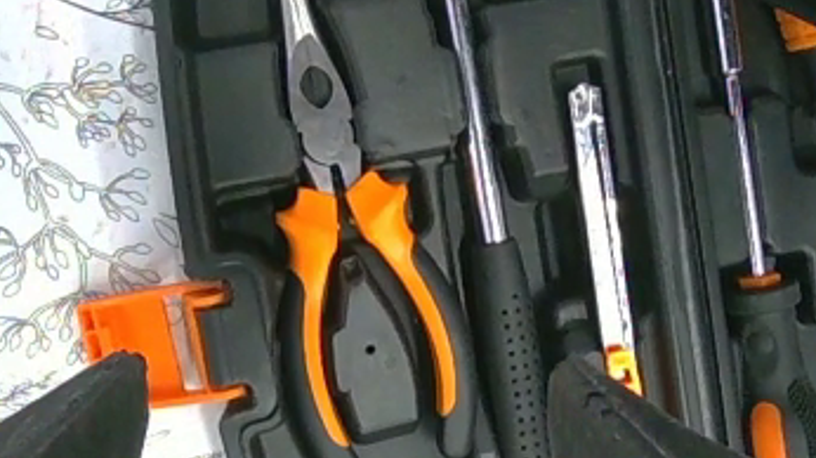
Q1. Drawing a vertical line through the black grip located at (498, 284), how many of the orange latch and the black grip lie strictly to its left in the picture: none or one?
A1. one

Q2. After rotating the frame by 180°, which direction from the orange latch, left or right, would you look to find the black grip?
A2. left

